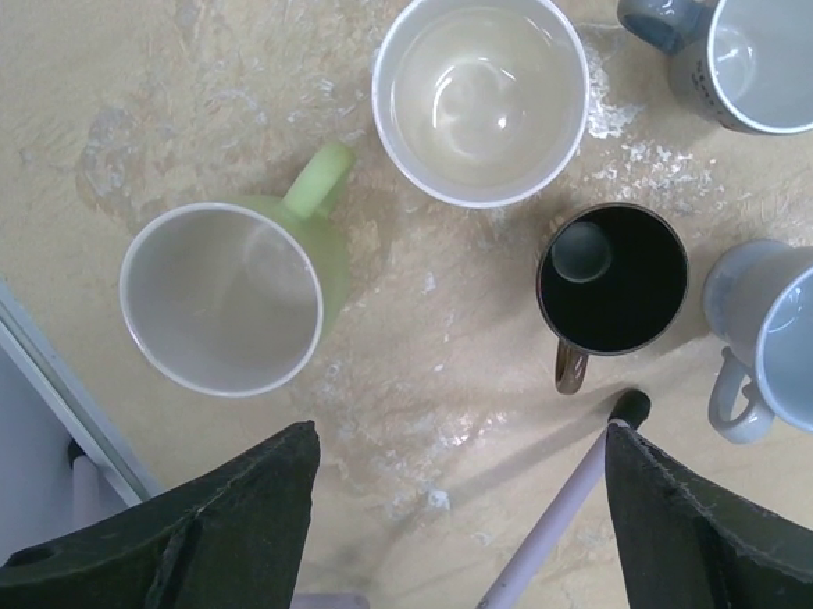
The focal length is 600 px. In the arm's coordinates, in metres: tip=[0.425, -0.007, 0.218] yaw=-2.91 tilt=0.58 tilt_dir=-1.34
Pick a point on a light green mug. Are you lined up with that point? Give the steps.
Light green mug: at (235, 264)
Where the gripper would land: (474, 287)
Gap right in the image ≈ -0.131 m
Gap up in the image ≈ 0.014 m
Image right, in the arm's axes = (cos(yaw), sin(yaw)) = (cos(-2.91), sin(-2.91)) = (-0.973, -0.230)
Image up, in the arm's axes = (-sin(yaw), cos(yaw)) = (0.230, -0.973)
Move = gap right × image right + gap up × image up = -0.131 × (-0.973, -0.230) + 0.014 × (0.230, -0.973) = (0.131, 0.017) m
Goal = tip + move = (0.425, -0.007) + (0.131, 0.017) = (0.556, 0.010) m
Distance to move = √(0.131² + 0.017²) = 0.132 m
Lined up (within 0.02 m)? 0.132 ≥ 0.02, so no
